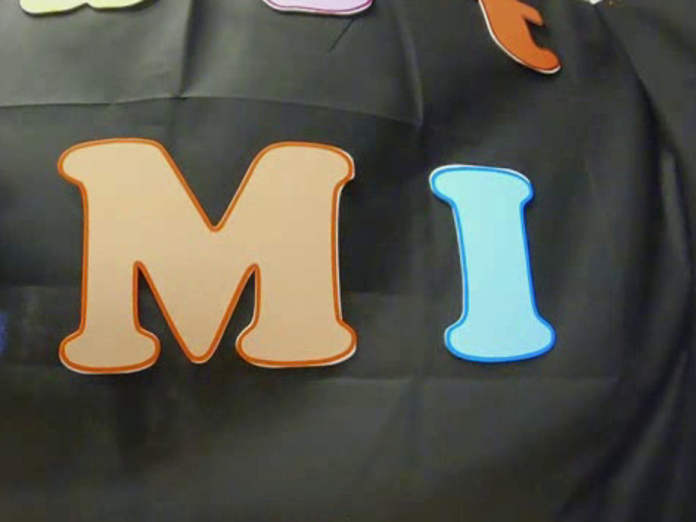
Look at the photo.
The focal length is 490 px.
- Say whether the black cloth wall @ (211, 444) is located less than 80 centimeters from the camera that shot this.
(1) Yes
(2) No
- 1
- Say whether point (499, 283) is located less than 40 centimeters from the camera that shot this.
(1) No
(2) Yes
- 1
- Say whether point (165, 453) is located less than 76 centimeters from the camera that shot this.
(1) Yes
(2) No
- 1
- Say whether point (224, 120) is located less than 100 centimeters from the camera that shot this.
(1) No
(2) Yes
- 2
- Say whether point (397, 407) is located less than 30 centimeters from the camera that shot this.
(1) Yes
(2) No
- 2
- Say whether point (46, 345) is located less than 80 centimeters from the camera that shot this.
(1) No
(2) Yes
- 2
